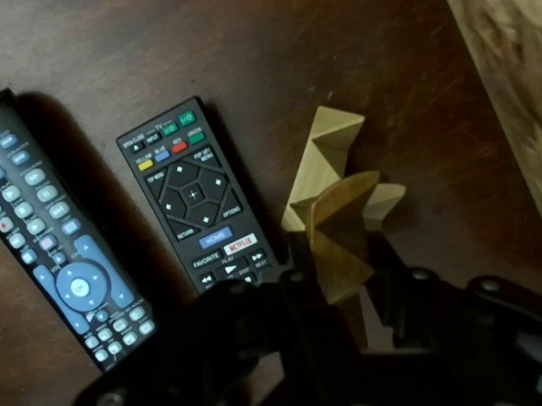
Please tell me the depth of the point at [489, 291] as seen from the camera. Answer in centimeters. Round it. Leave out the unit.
12
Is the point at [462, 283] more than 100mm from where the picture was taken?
Yes.
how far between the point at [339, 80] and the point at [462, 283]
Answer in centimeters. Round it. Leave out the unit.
12
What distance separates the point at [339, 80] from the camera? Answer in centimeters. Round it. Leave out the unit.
20
